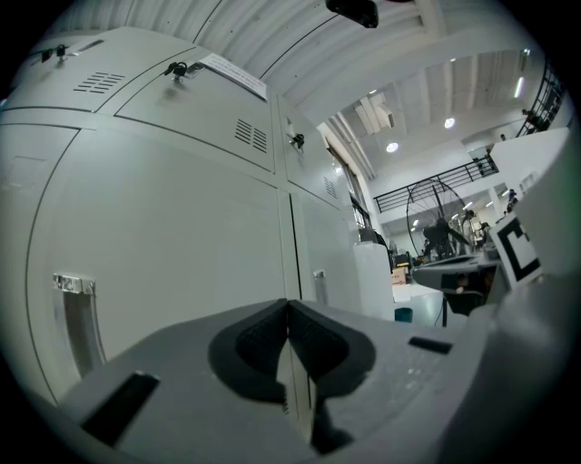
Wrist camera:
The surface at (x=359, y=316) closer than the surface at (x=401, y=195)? yes
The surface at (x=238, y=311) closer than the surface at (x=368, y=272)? yes
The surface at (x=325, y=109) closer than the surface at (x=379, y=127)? yes
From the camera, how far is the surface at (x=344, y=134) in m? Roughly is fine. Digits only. 3.19
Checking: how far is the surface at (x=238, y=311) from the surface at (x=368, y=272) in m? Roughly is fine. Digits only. 0.47
